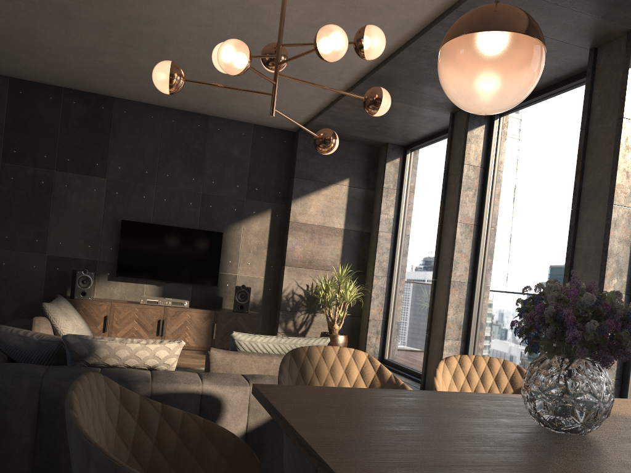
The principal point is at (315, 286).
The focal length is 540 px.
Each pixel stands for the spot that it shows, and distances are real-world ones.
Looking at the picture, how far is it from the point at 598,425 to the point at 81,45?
551 centimetres

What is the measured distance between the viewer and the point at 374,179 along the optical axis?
7662mm

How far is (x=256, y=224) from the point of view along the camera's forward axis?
24.2ft

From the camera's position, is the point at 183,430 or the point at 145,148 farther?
the point at 145,148

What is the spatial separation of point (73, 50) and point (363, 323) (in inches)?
186

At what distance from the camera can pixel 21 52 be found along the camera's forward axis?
5.53m

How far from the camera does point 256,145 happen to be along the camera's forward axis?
7319 millimetres

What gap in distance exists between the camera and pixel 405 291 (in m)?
7.11

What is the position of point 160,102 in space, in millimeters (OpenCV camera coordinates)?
(-1929, -2289, 6774)

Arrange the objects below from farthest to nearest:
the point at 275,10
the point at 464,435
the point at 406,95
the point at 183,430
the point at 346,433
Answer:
1. the point at 406,95
2. the point at 275,10
3. the point at 183,430
4. the point at 464,435
5. the point at 346,433

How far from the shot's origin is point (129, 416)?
1299mm

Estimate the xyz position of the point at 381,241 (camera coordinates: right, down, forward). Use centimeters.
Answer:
(89, -61, 738)

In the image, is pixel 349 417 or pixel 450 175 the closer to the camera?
pixel 349 417

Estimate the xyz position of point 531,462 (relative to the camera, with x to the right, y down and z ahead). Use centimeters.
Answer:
(43, 35, 108)

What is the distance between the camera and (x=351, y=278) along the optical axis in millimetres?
7066

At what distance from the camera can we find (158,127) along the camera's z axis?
692cm

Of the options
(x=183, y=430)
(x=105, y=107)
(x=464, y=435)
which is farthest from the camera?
(x=105, y=107)

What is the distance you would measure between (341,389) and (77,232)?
19.6ft

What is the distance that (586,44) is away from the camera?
4.00m

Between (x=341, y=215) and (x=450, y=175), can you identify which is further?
(x=341, y=215)

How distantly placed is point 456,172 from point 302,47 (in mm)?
2074

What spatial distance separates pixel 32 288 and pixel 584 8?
6.25 m

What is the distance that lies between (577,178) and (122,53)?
4.28 metres
